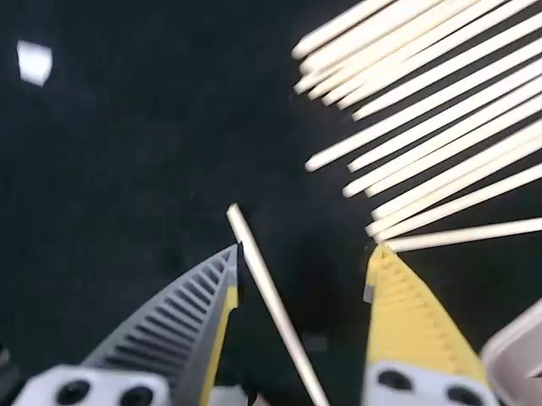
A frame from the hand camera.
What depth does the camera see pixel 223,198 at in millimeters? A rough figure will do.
Approximately 176 millimeters.
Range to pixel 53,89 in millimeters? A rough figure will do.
It's about 163 millimeters away.
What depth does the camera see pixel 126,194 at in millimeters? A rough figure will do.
It's 175 millimeters away.
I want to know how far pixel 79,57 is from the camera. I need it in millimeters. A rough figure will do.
Somewhere near 161 millimeters.
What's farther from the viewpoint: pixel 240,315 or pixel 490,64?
Pixel 240,315.
